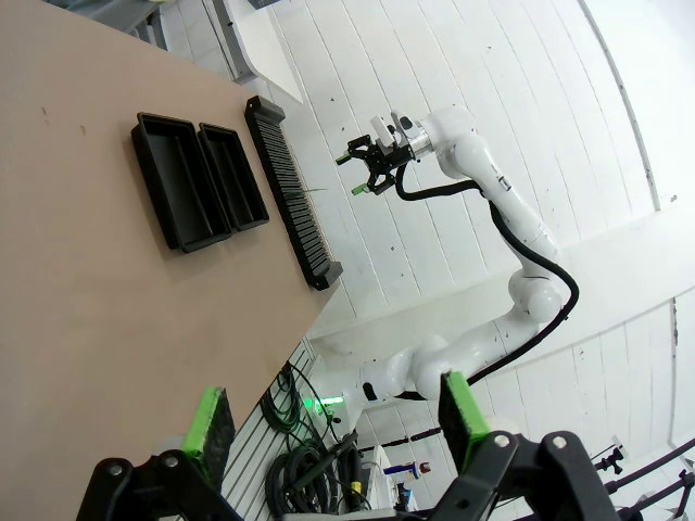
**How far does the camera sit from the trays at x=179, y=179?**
In camera coordinates, the trays at x=179, y=179 has a depth of 0.51m.

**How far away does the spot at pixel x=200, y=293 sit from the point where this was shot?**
The z-distance from the camera to the spot at pixel x=200, y=293 is 0.49m.

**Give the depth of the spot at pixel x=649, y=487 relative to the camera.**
The spot at pixel x=649, y=487 has a depth from the camera of 2.05m.

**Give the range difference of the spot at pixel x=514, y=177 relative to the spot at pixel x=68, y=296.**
The camera's distance to the spot at pixel x=514, y=177 is greater than its distance to the spot at pixel x=68, y=296 by 1.63m.

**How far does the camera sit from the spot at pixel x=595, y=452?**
In this image, the depth of the spot at pixel x=595, y=452 is roughly 2.14m.

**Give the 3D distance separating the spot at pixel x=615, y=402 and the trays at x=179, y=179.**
The segment joining the spot at pixel x=615, y=402 and the trays at x=179, y=179 has a length of 2.70m.

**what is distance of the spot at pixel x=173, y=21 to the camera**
The camera sees the spot at pixel x=173, y=21 at a depth of 2.06m.

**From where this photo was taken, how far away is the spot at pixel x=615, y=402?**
Measured from the camera, the spot at pixel x=615, y=402 is 2.03m away.

